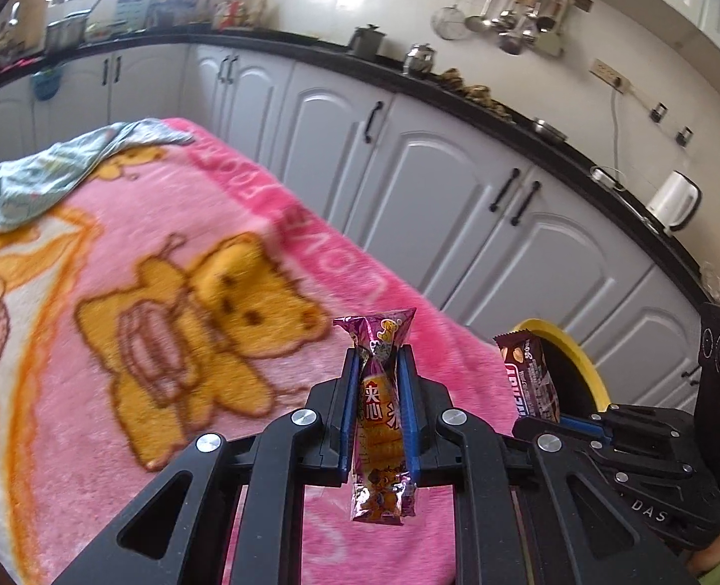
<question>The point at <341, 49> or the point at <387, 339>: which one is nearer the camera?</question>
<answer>The point at <387, 339></answer>
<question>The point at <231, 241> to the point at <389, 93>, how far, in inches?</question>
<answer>Approximately 25.6in</answer>
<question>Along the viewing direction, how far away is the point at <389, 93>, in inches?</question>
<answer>Approximately 27.3in</answer>
